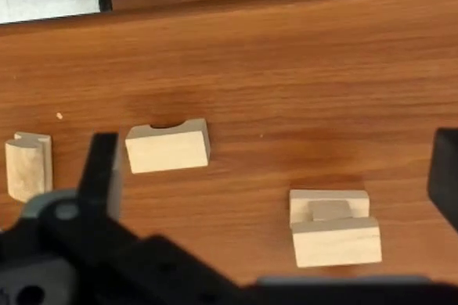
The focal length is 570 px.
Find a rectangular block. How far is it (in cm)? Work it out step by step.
Pixel: (162, 148)
Edge pixels: (165, 128), (170, 169)
Size in pixels = sqrt((170 - 165)^2 + (169 - 128)^2) = 41 px
True size: about 3.3 cm
Depth = focal length * true size / size in pixels = 570 * 3.3 / 41 = 45.9 cm
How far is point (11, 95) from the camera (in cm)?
48.7
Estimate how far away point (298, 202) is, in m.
0.460
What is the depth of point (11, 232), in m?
0.114
